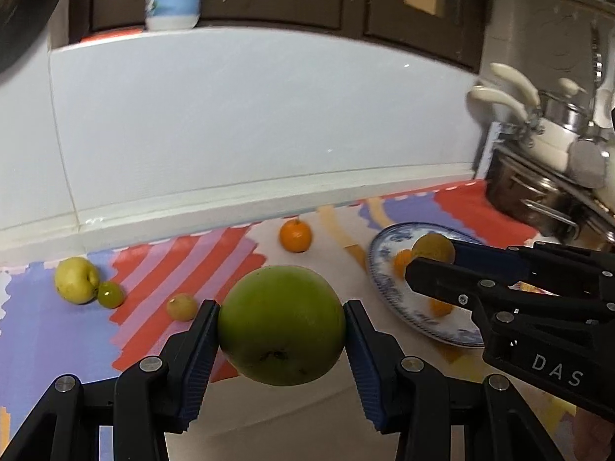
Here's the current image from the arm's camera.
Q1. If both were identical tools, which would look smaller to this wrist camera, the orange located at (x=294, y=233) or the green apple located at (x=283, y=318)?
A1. The orange

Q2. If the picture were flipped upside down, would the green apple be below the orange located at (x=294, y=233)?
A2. No

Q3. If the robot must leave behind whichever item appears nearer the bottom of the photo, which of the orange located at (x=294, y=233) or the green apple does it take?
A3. The orange

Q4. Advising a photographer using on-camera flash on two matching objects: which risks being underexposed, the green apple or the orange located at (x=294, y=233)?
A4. The orange

